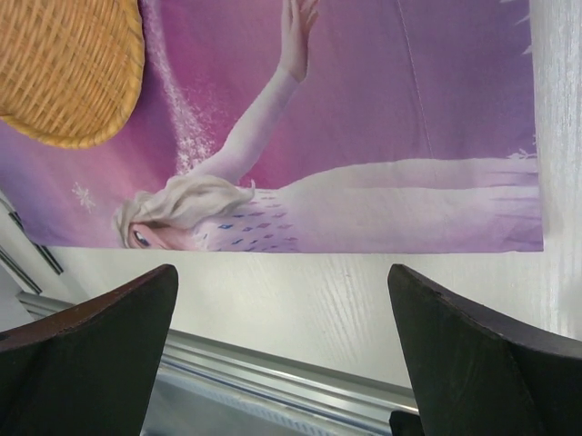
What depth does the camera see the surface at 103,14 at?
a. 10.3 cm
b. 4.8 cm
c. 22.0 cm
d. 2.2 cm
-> c
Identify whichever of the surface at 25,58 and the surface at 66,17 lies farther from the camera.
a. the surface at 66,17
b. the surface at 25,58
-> b
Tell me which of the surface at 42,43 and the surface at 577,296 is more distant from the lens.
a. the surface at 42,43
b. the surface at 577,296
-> a
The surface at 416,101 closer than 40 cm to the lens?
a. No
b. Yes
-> b
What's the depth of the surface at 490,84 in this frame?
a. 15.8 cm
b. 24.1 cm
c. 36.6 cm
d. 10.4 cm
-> a
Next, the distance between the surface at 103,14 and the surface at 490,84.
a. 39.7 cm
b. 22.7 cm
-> b
